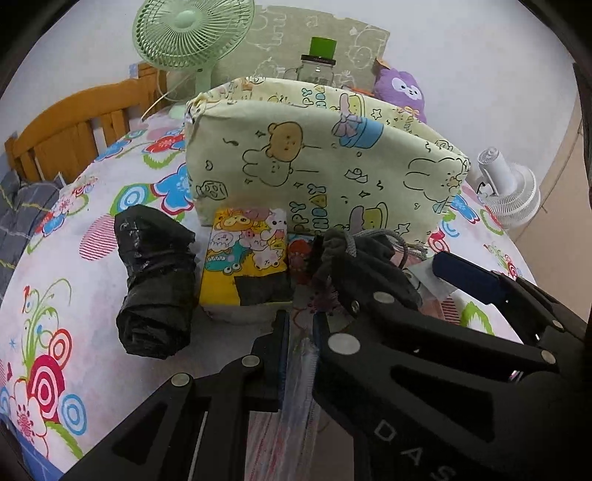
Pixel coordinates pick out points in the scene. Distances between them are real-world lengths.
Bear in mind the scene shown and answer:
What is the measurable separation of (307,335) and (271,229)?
0.222ft

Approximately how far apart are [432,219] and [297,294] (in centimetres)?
12.1

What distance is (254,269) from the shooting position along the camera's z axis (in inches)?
4.83

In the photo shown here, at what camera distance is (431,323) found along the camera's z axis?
58 millimetres

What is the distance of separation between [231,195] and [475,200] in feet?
1.350

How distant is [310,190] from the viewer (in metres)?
0.140

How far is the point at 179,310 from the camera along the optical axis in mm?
97

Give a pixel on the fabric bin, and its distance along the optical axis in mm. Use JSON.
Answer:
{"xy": [326, 167], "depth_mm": 126}

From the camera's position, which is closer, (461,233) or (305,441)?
(305,441)

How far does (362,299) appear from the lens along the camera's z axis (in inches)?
3.45

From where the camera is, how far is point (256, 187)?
13.5 cm

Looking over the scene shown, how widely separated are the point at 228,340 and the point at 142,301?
53 mm

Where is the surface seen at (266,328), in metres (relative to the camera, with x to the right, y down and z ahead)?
(-0.018, 0.040, 0.127)

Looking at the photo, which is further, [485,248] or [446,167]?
[485,248]

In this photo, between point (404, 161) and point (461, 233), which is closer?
point (404, 161)

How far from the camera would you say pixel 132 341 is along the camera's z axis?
0.250ft

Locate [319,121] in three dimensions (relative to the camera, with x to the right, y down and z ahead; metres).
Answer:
(0.011, -0.071, 0.102)

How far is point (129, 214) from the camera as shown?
4.12 inches

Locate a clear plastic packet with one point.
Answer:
[296, 374]
